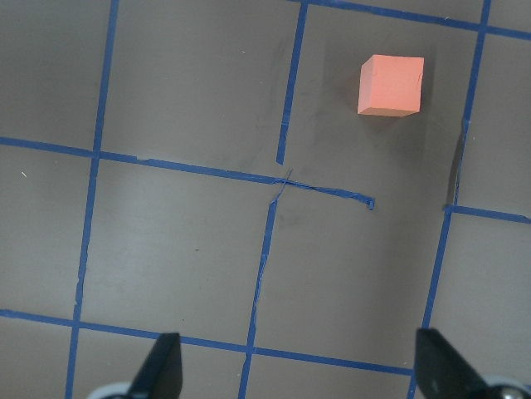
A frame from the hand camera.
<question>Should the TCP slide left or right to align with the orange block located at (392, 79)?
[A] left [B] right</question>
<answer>B</answer>
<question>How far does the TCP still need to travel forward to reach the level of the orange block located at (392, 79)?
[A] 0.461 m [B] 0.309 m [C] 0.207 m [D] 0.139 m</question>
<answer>B</answer>
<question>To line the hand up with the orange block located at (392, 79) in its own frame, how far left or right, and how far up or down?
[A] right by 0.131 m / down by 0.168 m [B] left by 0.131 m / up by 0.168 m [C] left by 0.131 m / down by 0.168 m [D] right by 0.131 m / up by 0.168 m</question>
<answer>D</answer>
